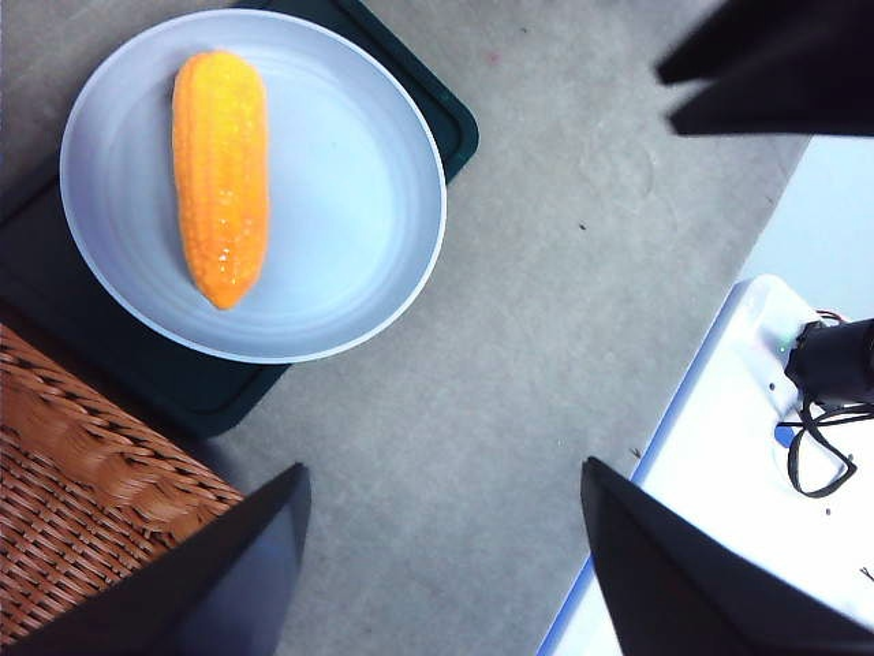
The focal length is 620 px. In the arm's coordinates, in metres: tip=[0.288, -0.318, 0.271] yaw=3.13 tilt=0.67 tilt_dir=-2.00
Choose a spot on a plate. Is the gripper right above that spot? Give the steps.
Plate: pixel (354, 179)
Spot straight below the gripper: (318, 484)
Offset right in the picture ≈ 0.013 m
Offset up in the picture ≈ 0.182 m
Picture right, in the arm's axes = (cos(yaw), sin(yaw)) = (cos(3.13), sin(3.13)) = (-1.000, 0.012)
Picture up, in the arm's axes = (-sin(yaw), cos(yaw)) = (-0.012, -1.000)
Move = offset right · picture right + offset up · picture up = 0.013 · (-1.000, 0.012) + 0.182 · (-0.012, -1.000) = (-0.015, -0.182) m
Target = tip + move = (0.288, -0.318) + (-0.015, -0.182) = (0.273, -0.500) m
Length of the move = √((-0.015)² + (-0.182)²) = 0.183 m
Lined up (within 0.02 m)? 0.183 ≥ 0.02, so no
